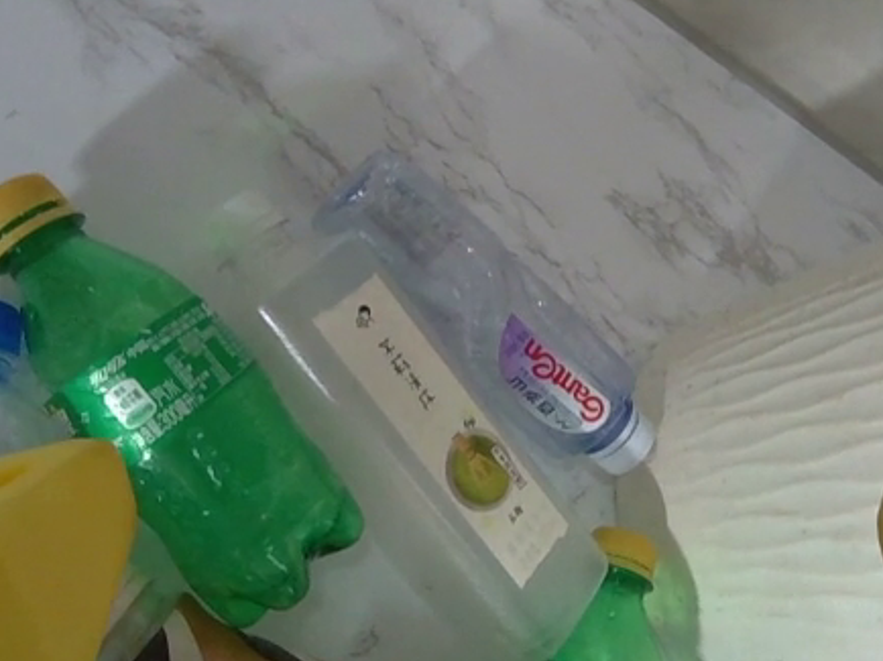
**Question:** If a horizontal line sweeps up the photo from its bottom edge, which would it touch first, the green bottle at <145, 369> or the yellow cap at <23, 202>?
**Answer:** the green bottle

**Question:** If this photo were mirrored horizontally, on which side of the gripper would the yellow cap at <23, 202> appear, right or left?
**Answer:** right

